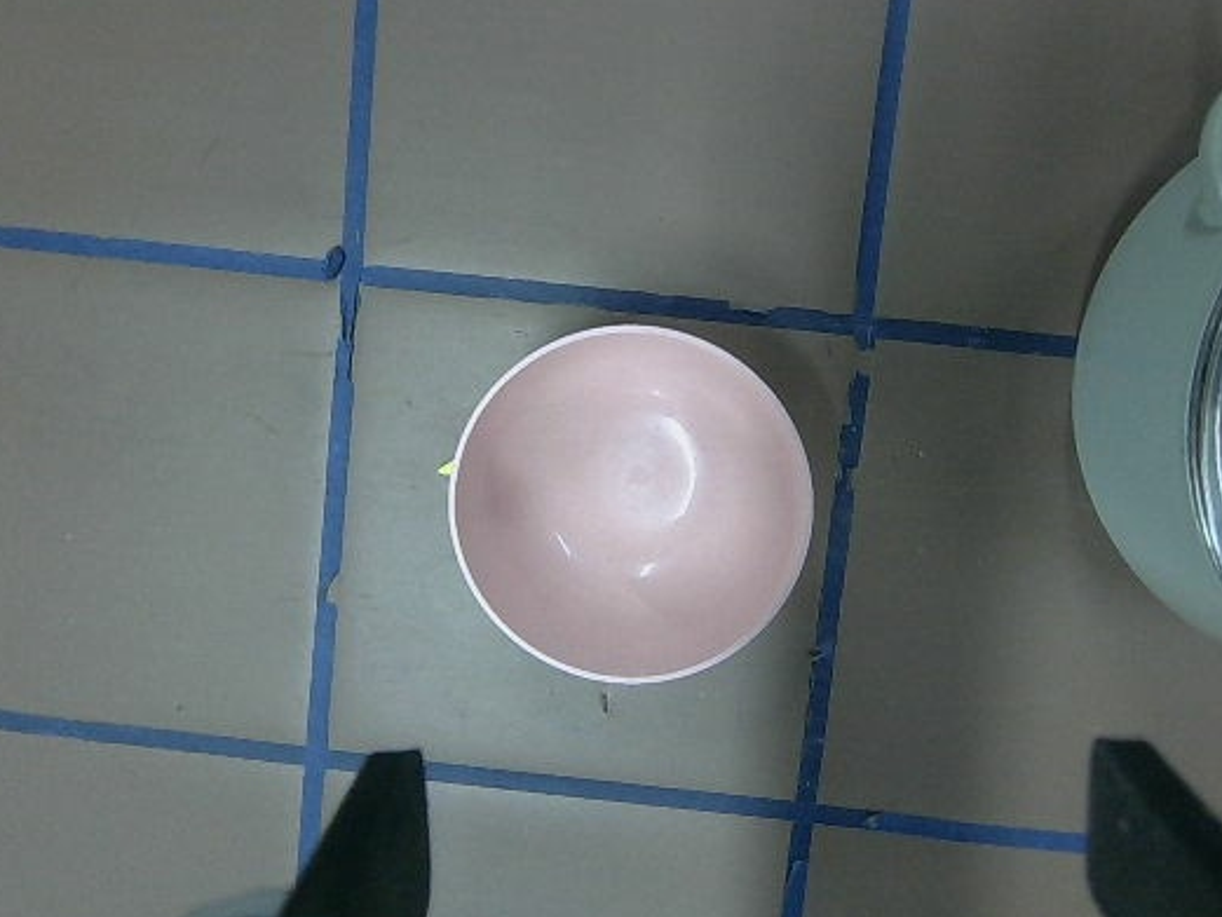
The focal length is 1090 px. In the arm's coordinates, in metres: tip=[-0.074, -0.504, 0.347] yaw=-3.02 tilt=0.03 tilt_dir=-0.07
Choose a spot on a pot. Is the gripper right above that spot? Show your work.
Pot: pixel (1138, 430)
Spot straight below the gripper: (718, 441)
Offset right in the image ≈ 0.160 m
Offset up in the image ≈ 0.013 m
Image right, in the arm's axes = (cos(yaw), sin(yaw)) = (cos(-3.02), sin(-3.02)) = (-0.993, -0.121)
Image up, in the arm's axes = (-sin(yaw), cos(yaw)) = (0.121, -0.993)
Move = offset right * image right + offset up * image up = 0.160 * (-0.993, -0.121) + 0.013 * (0.121, -0.993) = (-0.157, -0.032) m
New position = tip + move = (-0.074, -0.504) + (-0.157, -0.032) = (-0.231, -0.536) m
Length of the move = sqrt((-0.157)^2 + (-0.032)^2) = 0.160 m
Lined up (within 0.02 m)? 0.160 >= 0.02, so no
